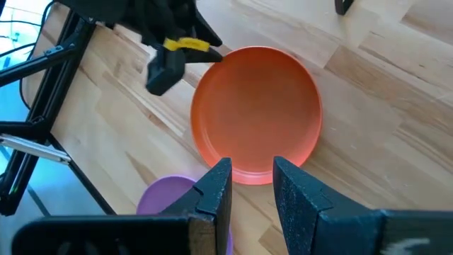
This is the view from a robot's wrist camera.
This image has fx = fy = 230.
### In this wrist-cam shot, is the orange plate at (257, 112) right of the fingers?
Yes.

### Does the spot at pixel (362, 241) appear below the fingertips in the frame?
Yes.

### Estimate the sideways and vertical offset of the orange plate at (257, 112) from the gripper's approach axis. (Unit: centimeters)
Right: 2.9 cm, then down: 4.6 cm.

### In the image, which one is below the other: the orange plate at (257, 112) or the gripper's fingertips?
The gripper's fingertips.

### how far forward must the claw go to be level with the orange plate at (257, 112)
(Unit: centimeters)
24.2 cm.

